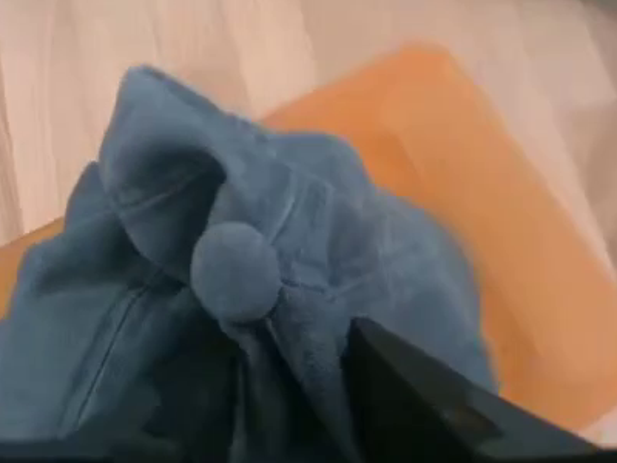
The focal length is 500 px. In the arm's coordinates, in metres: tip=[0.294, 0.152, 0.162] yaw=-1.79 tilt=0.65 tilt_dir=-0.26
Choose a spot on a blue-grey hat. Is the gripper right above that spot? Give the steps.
Blue-grey hat: at (222, 297)
Where the gripper would land: (298, 343)
Error right in the picture ≈ -0.017 m
Error up in the picture ≈ 0.006 m
Picture right, in the arm's axes = (cos(yaw), sin(yaw)) = (cos(-1.79), sin(-1.79)) = (-0.217, -0.976)
Picture up, in the arm's axes = (-sin(yaw), cos(yaw)) = (0.976, -0.217)
Move = error right * picture right + error up * picture up = -0.017 * (-0.217, -0.976) + 0.006 * (0.976, -0.217) = (0.010, 0.015) m
Goal = tip + move = (0.294, 0.152) + (0.010, 0.015) = (0.304, 0.167) m
Length of the move = sqrt(0.010^2 + 0.015^2) = 0.018 m
Lined up (within 0.02 m)? 0.018 < 0.02, so yes
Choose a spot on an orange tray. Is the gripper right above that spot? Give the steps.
Orange tray: at (529, 249)
Where the gripper would land: (298, 343)
Error right in the picture ≈ 0.162 m
Error up in the picture ≈ 0.079 m
Picture right, in the arm's axes = (cos(yaw), sin(yaw)) = (cos(-1.79), sin(-1.79)) = (-0.217, -0.976)
Picture up, in the arm's axes = (-sin(yaw), cos(yaw)) = (0.976, -0.217)
Move = error right * picture right + error up * picture up = 0.162 * (-0.217, -0.976) + 0.079 * (0.976, -0.217) = (0.042, -0.175) m
Goal = tip + move = (0.294, 0.152) + (0.042, -0.175) = (0.336, -0.023) m
Length of the move = sqrt(0.042^2 + (-0.175)^2) = 0.180 m
Lined up (within 0.02 m)? 0.180 >= 0.02, so no
